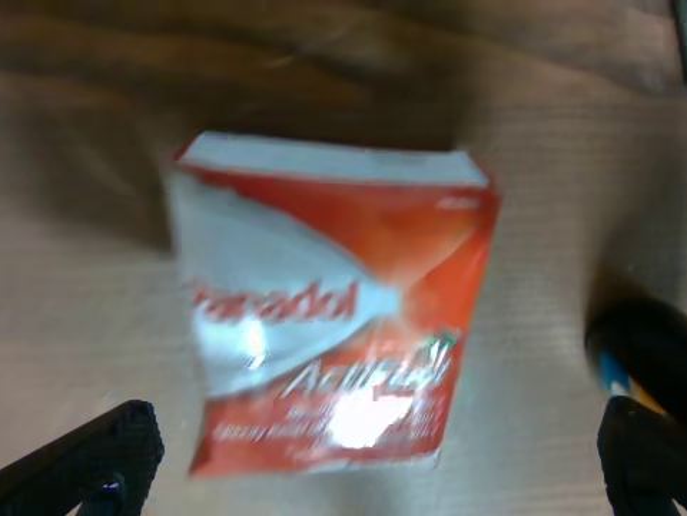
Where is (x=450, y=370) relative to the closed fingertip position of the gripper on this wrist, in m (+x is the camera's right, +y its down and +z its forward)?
(0.023, -0.005, 0.023)

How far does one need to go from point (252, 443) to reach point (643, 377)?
120mm

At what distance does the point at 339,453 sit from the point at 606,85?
127 mm

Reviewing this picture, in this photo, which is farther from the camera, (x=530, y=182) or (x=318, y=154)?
(x=530, y=182)

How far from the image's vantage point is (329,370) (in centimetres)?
11.1

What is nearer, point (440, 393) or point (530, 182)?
point (440, 393)

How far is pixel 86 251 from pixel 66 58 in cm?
4.9

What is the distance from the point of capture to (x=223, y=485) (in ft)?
0.56

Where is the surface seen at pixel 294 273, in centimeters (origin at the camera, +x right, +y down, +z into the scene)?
(-1.0, 0.3, 9.9)

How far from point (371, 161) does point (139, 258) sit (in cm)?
7.3

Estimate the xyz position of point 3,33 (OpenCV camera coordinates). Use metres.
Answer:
(-0.077, -0.051, 0.108)

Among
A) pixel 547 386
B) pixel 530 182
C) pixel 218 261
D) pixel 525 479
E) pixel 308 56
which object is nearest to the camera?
pixel 218 261

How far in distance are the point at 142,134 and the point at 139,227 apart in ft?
0.08

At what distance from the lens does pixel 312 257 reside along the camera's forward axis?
0.10 m

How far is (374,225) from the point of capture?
99mm

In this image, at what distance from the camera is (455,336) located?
0.11 metres

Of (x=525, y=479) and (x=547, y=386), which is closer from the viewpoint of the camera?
(x=547, y=386)

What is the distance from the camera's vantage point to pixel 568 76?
0.418 feet

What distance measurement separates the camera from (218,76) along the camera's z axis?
0.383ft

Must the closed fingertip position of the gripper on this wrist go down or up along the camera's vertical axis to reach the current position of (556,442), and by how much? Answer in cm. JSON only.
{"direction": "down", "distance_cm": 4.2}

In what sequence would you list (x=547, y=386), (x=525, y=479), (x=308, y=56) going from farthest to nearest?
(x=525, y=479) → (x=547, y=386) → (x=308, y=56)

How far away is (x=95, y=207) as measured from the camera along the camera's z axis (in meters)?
0.13

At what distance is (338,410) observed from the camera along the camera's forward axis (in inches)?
4.55

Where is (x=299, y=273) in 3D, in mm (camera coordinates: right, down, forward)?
(-9, 3, 99)

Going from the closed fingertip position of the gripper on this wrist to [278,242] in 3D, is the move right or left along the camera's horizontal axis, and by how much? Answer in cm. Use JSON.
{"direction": "left", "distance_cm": 1.7}

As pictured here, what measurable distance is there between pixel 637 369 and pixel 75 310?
0.566 feet

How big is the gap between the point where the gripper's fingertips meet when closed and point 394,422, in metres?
0.03
